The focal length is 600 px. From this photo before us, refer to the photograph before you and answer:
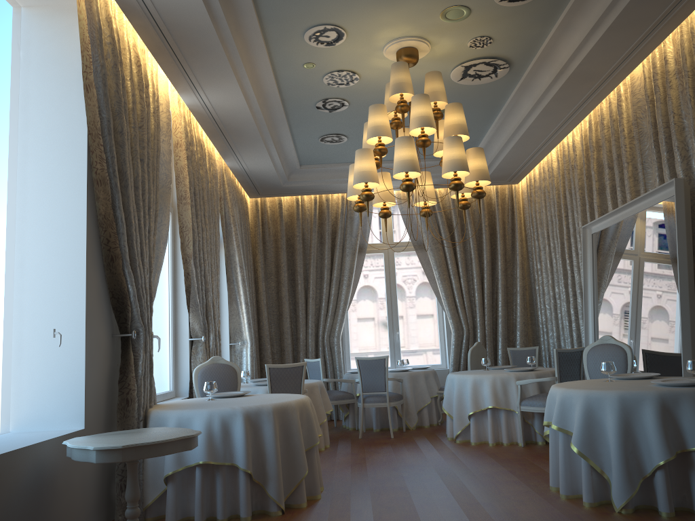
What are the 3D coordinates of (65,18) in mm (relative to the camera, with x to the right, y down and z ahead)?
(-2235, -1917, 4769)

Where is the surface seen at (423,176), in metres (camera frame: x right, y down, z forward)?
(0.83, -0.93, 6.63)

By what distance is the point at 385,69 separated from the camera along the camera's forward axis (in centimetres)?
678

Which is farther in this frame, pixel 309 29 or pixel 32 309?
pixel 309 29

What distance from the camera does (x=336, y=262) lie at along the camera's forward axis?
10.9 metres

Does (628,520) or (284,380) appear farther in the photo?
(284,380)

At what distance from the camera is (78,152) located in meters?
4.61

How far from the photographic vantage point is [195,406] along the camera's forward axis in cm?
485

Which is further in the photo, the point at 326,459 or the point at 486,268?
the point at 486,268

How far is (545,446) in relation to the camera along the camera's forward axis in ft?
22.6

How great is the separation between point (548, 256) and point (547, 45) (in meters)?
4.35

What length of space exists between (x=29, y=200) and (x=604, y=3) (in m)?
5.13

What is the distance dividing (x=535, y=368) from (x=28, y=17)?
6412 mm

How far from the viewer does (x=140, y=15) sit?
499 centimetres

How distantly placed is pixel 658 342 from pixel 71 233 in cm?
538

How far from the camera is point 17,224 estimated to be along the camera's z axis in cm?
453

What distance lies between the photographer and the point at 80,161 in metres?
4.60

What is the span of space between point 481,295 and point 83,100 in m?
7.74

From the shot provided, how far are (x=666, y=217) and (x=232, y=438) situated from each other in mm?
4504

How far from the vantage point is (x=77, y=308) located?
4.44 metres

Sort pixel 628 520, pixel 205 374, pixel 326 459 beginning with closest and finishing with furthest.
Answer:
pixel 628 520 < pixel 205 374 < pixel 326 459

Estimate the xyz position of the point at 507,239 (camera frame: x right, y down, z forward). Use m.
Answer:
(2.96, -0.38, 11.16)

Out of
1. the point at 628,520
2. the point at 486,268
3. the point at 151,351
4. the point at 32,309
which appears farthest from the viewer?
the point at 486,268
